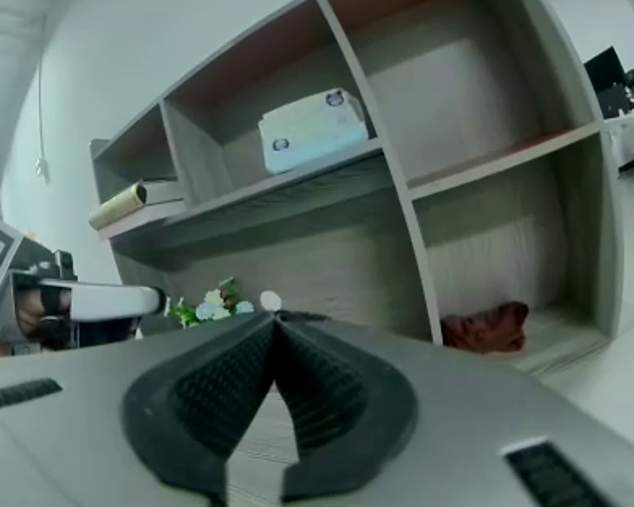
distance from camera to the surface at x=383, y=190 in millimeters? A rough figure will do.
390
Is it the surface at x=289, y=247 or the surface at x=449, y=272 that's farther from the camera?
surface at x=289, y=247
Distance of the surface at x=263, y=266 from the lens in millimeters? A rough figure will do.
505
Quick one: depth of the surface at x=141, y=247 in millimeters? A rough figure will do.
549
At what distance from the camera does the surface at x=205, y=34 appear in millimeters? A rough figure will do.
382
